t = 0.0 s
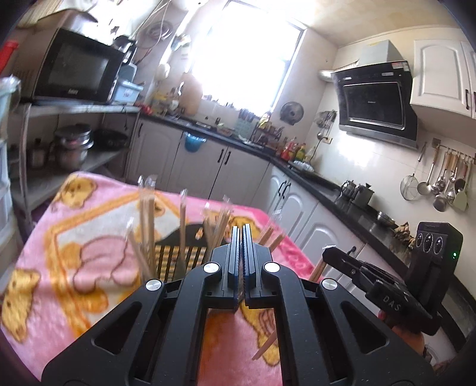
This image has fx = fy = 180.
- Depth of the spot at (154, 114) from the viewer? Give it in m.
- 1.40 metres
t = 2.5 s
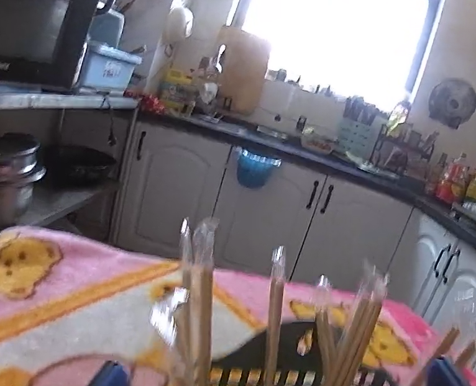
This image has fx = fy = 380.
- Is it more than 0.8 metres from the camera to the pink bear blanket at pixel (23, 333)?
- nope
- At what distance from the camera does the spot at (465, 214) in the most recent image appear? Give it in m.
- 1.25 metres
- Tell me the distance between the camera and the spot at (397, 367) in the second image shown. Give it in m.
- 0.50 metres
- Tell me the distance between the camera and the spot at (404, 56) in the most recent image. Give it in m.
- 2.06 metres
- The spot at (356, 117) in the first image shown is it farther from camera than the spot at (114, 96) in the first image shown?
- yep
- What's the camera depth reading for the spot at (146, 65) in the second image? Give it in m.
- 1.80 metres
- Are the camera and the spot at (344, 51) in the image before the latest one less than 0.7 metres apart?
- nope
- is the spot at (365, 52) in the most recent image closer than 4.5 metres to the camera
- yep
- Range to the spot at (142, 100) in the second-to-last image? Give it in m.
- 1.45 metres
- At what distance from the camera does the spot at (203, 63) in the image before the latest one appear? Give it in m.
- 1.79 metres
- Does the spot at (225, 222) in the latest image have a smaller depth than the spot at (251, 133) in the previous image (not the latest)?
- yep
